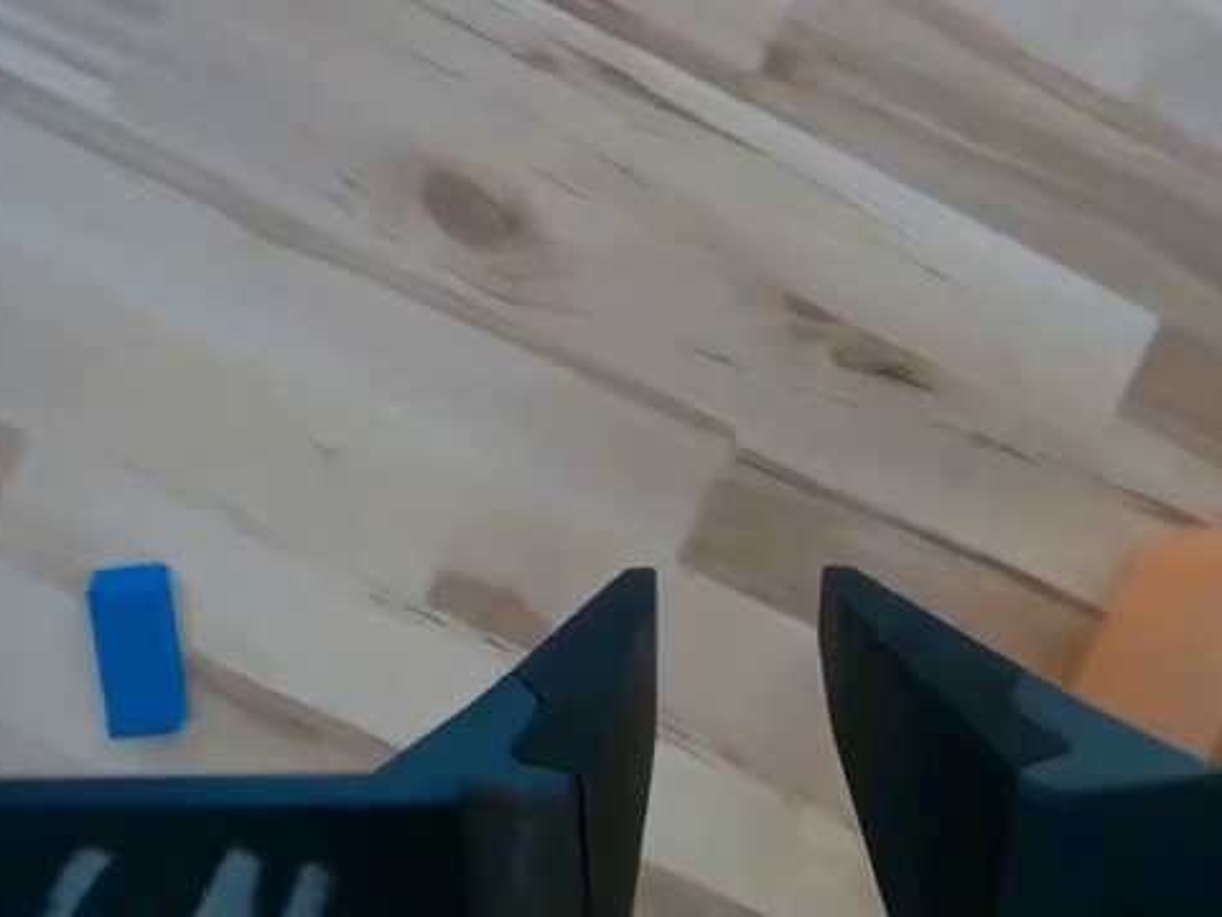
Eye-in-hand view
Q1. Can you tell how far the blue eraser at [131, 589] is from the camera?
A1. 24.2 cm

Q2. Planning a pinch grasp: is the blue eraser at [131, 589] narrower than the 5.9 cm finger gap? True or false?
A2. true

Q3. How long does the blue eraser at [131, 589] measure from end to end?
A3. 5.1 cm

